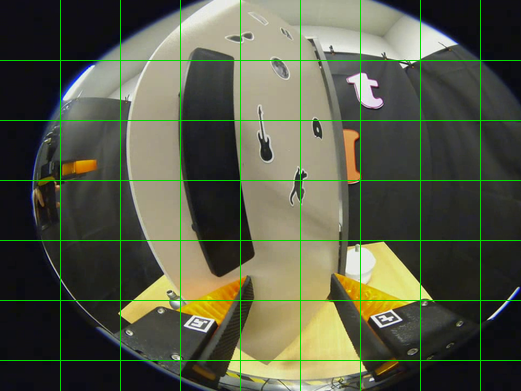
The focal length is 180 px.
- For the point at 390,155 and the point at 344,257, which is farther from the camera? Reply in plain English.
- The point at 390,155 is further away.
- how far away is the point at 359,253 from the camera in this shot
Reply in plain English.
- 18.7 inches from the camera.
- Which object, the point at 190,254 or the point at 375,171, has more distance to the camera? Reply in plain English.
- Farther: the point at 375,171
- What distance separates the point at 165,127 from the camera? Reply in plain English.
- I'd estimate 3.9 inches.
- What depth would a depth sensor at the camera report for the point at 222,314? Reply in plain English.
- It's about 3.4 inches away.
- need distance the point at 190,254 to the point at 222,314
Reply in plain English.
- Close to 2.2 inches.
